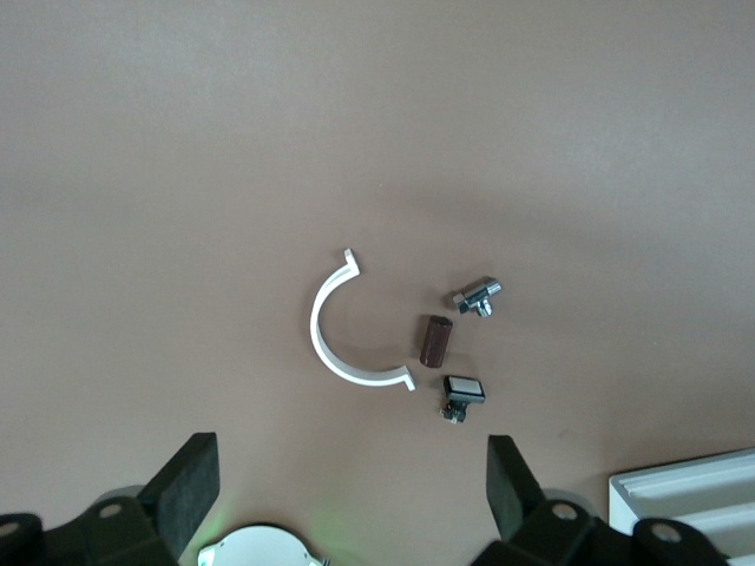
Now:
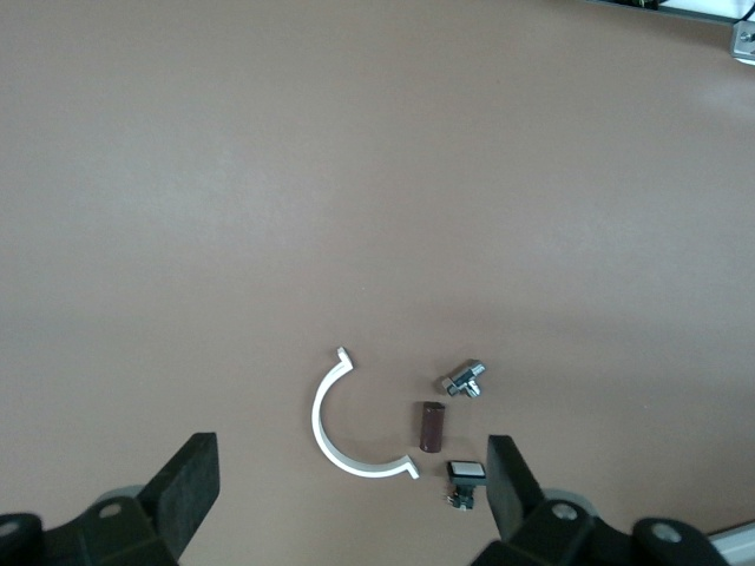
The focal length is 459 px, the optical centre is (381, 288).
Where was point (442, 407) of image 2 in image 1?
[450, 323]
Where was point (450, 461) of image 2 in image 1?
[448, 376]
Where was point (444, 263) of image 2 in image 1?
[476, 166]
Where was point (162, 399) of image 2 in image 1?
[145, 285]
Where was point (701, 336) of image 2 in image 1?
[733, 278]
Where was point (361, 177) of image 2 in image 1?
[394, 45]
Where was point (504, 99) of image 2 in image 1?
out of view
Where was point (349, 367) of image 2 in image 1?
[356, 272]
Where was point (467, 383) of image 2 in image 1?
[480, 302]
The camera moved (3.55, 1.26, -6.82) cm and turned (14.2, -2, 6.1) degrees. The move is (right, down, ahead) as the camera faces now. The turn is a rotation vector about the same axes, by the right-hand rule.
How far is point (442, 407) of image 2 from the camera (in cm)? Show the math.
In image 1: (450, 323)
Lens distortion: small
Corrected for the turn = (450, 323) rotated by (-14.2, 2, -6.1) degrees = (480, 433)
Shift in x = 480 - 442 = 38 px
Pixels from centre = 480 - 381 = 99 px
Depth = (focal length × move right - pixels from centre × move ahead) / shift = (459 × 3.55 - 99 × (-6.82)) / 38 = (1629.45 - (-675.18)) / 38 = 2304.63 / 38 = 60.6 cm
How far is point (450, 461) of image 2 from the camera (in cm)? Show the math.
In image 1: (448, 376)
Lens distortion: small
Corrected for the turn = (448, 376) rotated by (-14.2, 2, -6.1) degrees = (487, 494)
Shift in x = 487 - 450 = 37 px
Pixels from centre = 487 - 381 = 106 px
Depth = (focal length × move right - pixels from centre × move ahead) / shift = (459 × 3.55 - 106 × (-6.82)) / 37 = (1629.45 - (-722.92)) / 37 = 2352.37 / 37 = 63.6 cm
